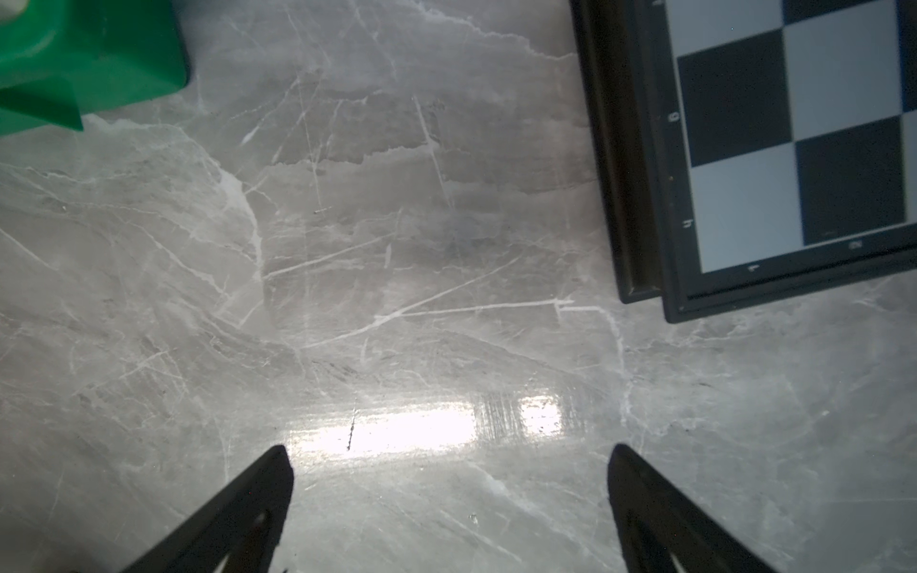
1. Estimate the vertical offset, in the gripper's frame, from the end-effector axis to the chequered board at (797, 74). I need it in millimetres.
Move the gripper 98 mm up.
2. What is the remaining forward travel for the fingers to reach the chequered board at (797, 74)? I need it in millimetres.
Something like 66 mm.
